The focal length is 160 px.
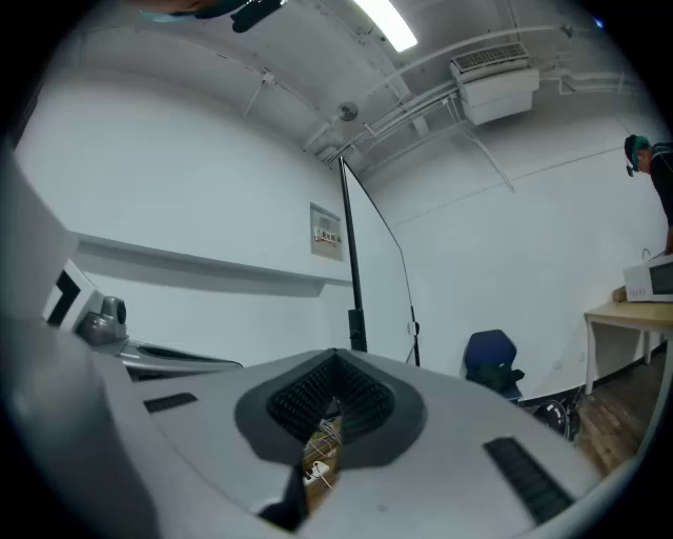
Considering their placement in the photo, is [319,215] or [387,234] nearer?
[387,234]

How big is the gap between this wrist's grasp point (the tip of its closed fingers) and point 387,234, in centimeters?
104.1

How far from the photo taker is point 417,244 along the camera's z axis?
5.535 feet

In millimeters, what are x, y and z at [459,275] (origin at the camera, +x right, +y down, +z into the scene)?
(1186, 64, 1351)

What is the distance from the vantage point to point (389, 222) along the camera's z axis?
6.468 feet

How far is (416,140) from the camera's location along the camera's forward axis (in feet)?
5.725

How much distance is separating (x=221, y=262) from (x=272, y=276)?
0.430 m

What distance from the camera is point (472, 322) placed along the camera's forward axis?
1189 mm

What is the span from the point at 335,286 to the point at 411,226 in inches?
44.95

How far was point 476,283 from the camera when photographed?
4.013 ft

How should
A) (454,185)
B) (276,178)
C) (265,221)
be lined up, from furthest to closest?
(454,185), (276,178), (265,221)

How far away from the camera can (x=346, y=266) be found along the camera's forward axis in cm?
169.4

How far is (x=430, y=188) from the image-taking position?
164.1 cm

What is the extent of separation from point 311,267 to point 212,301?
77.7 centimetres

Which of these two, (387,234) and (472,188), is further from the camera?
(472,188)

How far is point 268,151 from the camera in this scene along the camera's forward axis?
4.151 feet

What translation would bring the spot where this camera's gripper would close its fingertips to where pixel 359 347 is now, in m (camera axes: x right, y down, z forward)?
(0.054, 0.133, 0.242)

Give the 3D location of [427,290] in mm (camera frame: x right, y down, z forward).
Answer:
(934, 224, 1542)

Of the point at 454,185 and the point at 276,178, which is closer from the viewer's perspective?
the point at 276,178

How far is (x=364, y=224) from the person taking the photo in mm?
579

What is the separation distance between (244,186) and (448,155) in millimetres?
2277

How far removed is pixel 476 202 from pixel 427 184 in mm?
632

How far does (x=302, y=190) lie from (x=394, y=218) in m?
1.186

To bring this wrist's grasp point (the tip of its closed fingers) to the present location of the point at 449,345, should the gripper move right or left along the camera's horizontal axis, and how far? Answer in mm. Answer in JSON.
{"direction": "right", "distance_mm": 1092}

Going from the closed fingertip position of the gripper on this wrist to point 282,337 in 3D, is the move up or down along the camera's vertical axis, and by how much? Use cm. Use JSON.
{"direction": "down", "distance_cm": 47.6}

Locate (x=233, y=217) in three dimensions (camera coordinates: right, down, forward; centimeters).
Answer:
(-69.7, -34.2, 91.5)

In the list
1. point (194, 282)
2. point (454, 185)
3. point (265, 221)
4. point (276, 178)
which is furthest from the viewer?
point (454, 185)
